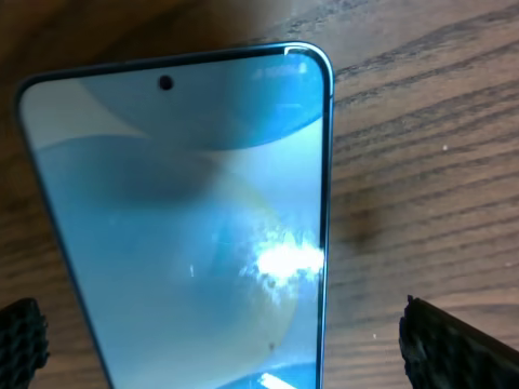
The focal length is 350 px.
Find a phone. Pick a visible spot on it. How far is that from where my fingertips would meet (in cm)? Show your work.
Where the fingertips would meet: at (209, 319), depth: about 9.5 cm
Phone: at (180, 142), depth: about 8.6 cm
Ahead = object depth - fingertip depth = 8.6 - 9.5 = -0.9 cm
Right of the fingertips: about -0.7 cm
Down from the fingertips: about -4.7 cm
Total distance = sqrt(ahead^2 + right^2 + down^2) = sqrt((-0.9)^2 + (-0.7)^2 + (-4.7)^2) = 4.8 cm
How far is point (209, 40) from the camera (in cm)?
8.4
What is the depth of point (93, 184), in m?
0.091
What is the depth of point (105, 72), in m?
0.082
